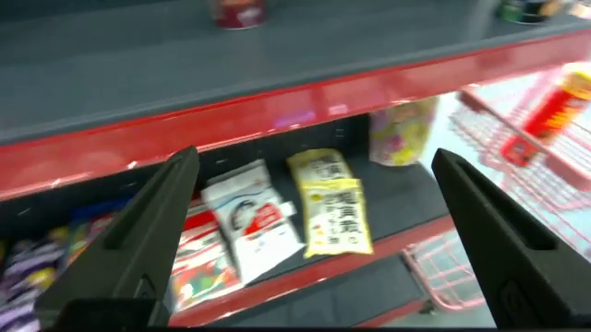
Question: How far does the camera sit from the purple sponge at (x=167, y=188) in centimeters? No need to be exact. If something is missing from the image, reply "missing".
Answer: missing

Question: Range to the shelf at (x=277, y=55) in centimeters? No need to be exact. If something is missing from the image, reply "missing".
Answer: Roughly 32 cm

Question: What distance separates pixel (x=263, y=222) from the camera in centimeters? No need to be exact.
Answer: Roughly 62 cm

Question: ok so pixel (x=267, y=120) and pixel (x=288, y=168), which one is further away from the camera in this shot
Answer: Pixel (x=288, y=168)

